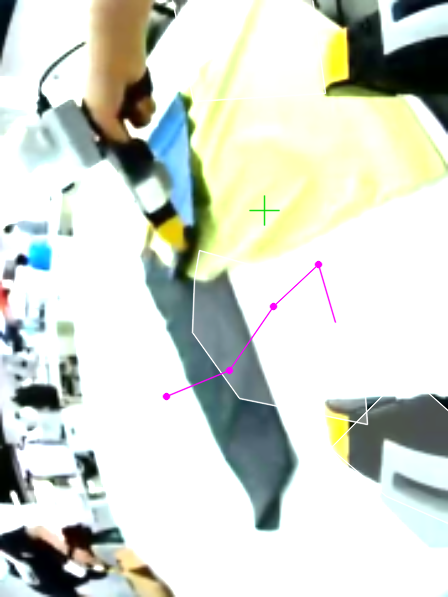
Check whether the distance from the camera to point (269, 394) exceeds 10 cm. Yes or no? Yes
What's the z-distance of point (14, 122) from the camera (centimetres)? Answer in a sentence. It's about 252.0 cm away.
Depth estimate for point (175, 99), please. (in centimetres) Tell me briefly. Looks like 34.4 cm.
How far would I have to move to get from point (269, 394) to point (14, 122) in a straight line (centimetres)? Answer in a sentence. It comes to 465.2 cm.
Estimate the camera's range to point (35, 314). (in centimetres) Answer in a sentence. I'd say 460.7 cm.
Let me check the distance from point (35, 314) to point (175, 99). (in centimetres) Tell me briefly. Just about 570.2 cm.
